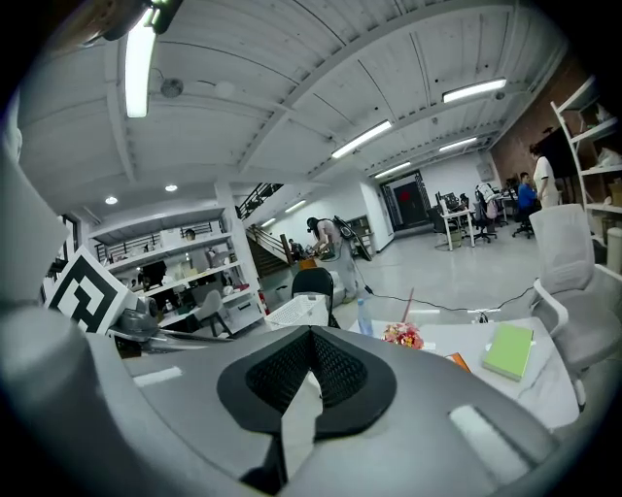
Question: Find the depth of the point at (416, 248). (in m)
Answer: 3.38 metres

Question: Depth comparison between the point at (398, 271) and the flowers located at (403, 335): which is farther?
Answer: The point at (398, 271)

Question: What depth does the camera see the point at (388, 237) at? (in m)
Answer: 5.17 metres

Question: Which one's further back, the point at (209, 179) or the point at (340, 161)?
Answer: The point at (340, 161)

